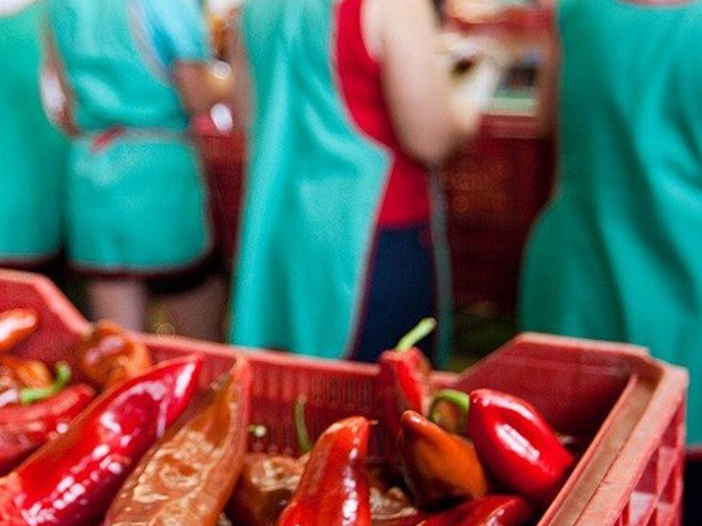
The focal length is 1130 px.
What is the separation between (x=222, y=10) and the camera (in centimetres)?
492

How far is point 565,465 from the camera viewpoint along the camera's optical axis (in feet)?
3.95

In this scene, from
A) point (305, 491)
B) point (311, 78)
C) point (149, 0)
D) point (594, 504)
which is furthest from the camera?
point (149, 0)

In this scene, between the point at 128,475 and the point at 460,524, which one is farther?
the point at 128,475

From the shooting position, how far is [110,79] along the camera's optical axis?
9.22ft

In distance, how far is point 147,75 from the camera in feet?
9.17

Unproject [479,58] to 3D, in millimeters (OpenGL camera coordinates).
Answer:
(294, 474, -2653)

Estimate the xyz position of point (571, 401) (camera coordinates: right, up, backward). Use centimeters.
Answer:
(26, -16, -138)

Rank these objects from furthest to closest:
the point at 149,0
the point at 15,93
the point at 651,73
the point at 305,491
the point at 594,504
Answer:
the point at 15,93 → the point at 149,0 → the point at 651,73 → the point at 305,491 → the point at 594,504

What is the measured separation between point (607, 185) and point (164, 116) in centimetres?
124

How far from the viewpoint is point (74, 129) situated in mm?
3084

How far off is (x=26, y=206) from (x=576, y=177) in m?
1.80

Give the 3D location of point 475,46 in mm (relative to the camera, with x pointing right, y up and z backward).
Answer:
(289, 509, -2687)

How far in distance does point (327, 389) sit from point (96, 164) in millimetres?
1607

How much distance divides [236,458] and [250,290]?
47.3 inches

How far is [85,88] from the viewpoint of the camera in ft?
9.27

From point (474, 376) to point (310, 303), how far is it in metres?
1.00

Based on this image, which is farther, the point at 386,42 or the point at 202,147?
the point at 202,147

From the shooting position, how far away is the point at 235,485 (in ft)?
4.24

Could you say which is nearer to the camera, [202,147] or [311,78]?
[311,78]

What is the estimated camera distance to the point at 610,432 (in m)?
1.15

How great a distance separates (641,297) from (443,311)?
580 millimetres

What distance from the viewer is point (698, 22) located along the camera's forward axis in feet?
6.16
